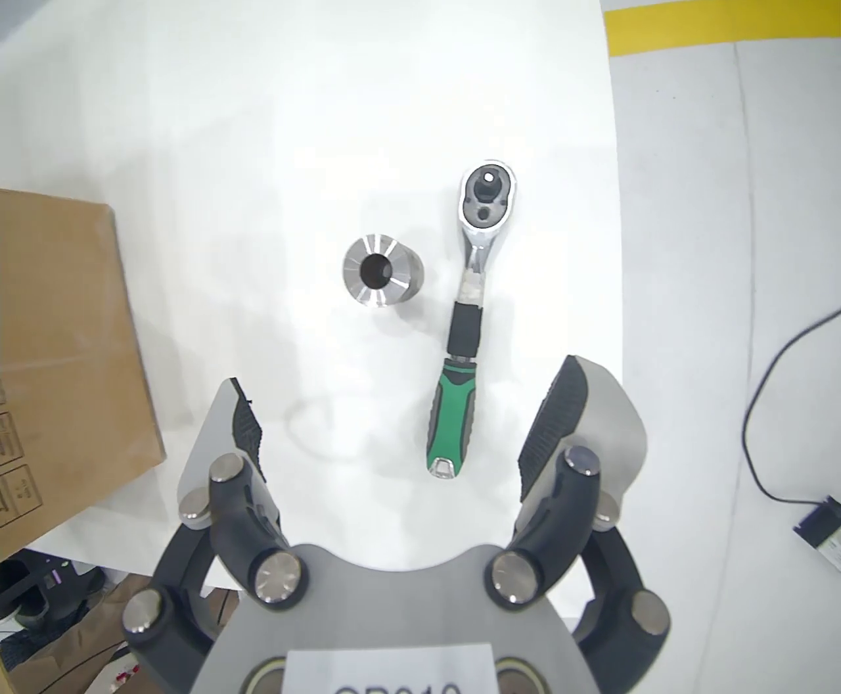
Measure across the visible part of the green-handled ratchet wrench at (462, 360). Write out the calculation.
True size ~ 20.3 cm
Endpoints: (445, 478), (492, 160)
Size in the image = sqrt((492 - 445)**2 + (478 - 160)**2) = 321 px
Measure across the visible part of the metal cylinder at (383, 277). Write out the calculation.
True size ~ 3.8 cm
Endpoints: (383, 234), (383, 305)
Size in the image = 305 - 234 = 71 px
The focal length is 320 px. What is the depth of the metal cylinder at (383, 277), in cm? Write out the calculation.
Distance = focal length * true size / size in the image = 320 * 3.8 / 71 = 17.1 cm
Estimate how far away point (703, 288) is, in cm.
69.2
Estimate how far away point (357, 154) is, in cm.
21.2
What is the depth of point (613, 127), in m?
0.182
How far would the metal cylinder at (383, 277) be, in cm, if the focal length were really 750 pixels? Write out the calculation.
Distance = focal length * true size / size in the image = 750 * 3.8 / 71 = 40.1 cm
